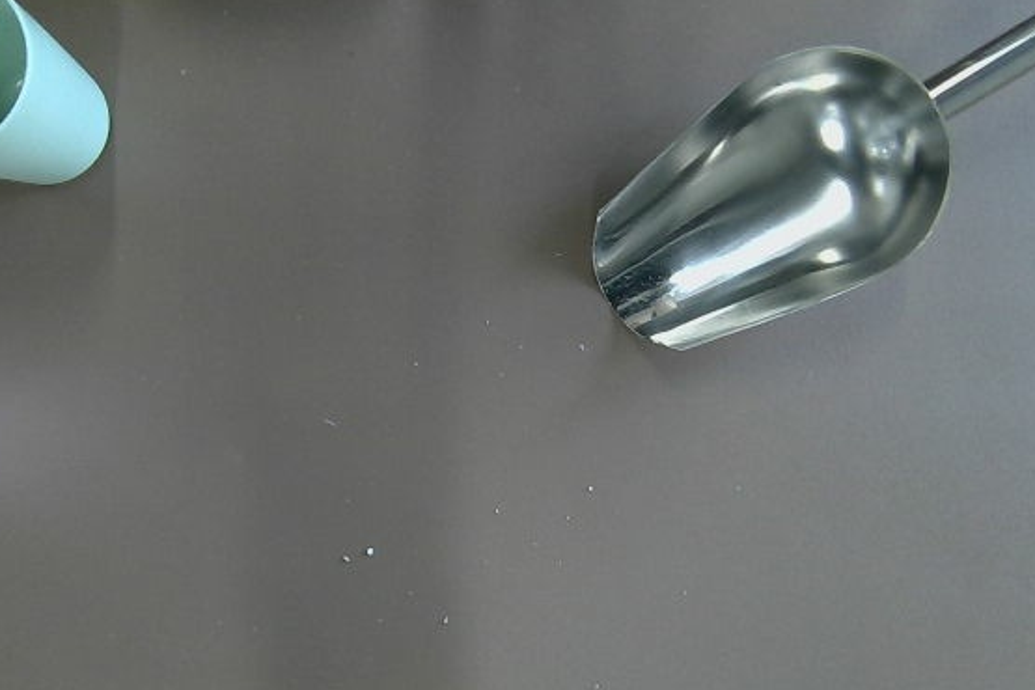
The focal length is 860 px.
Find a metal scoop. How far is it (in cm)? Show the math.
Pixel: (778, 191)
Edges: (792, 55), (928, 236)
Span in the image = √((928 − 792)² + (236 − 55)²) = 226 px
Physical span ≈ 9.1 cm
Depth = focal length × physical span / span in the image = 860 × 9.1 / 226 = 34.6 cm
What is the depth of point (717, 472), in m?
0.386
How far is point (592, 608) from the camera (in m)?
0.385
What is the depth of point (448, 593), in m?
0.387
